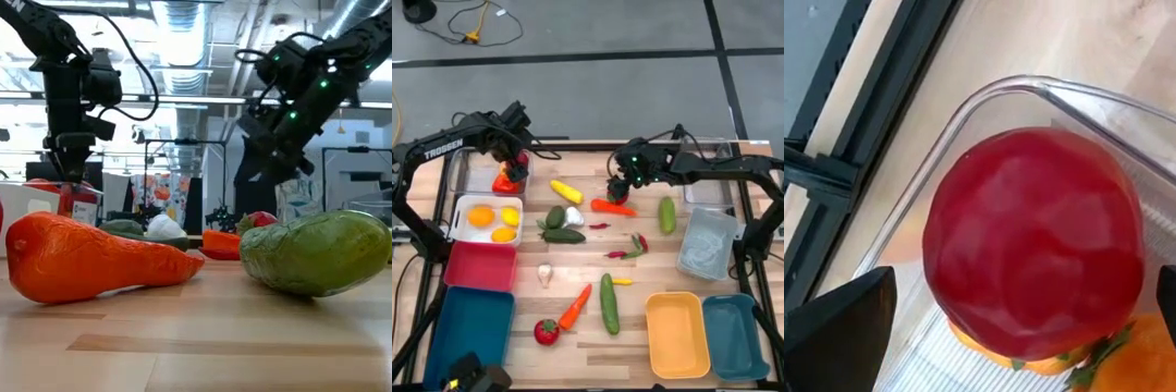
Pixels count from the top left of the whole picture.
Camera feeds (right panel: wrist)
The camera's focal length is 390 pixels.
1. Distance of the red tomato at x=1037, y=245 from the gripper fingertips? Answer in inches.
0.8 inches.
